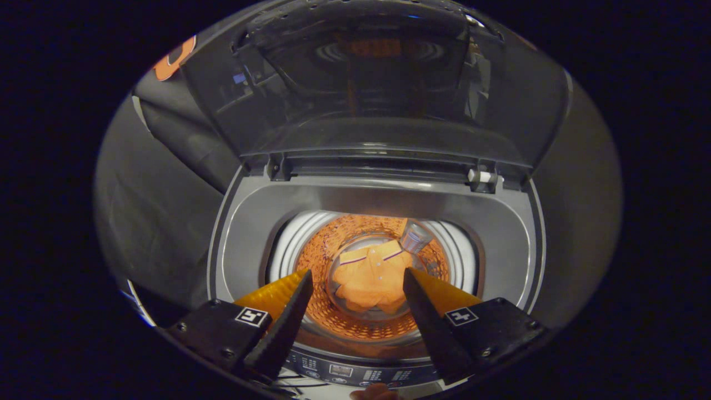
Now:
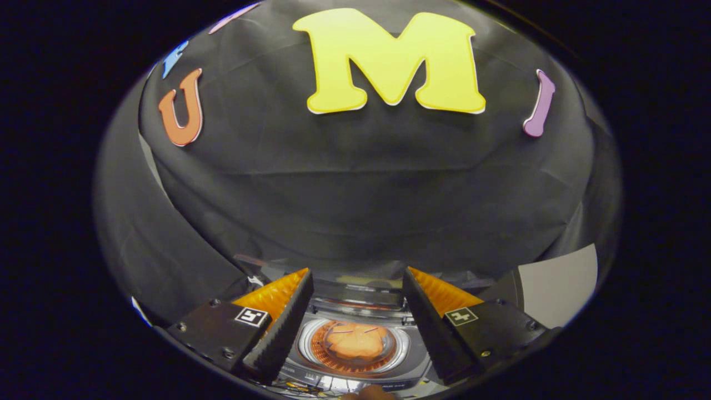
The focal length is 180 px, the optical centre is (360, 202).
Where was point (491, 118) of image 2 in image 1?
out of view
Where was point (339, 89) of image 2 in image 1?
out of view
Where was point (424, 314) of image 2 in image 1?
on the gripper
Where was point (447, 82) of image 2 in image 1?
out of view
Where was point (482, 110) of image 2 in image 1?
out of view
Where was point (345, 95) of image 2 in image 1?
out of view
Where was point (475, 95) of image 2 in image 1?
out of view
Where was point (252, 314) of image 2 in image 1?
on the gripper
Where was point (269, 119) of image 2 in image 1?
out of view
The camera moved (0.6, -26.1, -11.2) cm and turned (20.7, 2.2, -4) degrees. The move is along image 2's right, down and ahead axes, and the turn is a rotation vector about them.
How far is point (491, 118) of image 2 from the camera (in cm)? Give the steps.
Match in image 1: out of view, so can't triangulate
Depth by eye ≈ 27.5 cm
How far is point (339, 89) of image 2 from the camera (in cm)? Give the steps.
Match in image 1: out of view, so can't triangulate
Depth by eye ≈ 26.9 cm
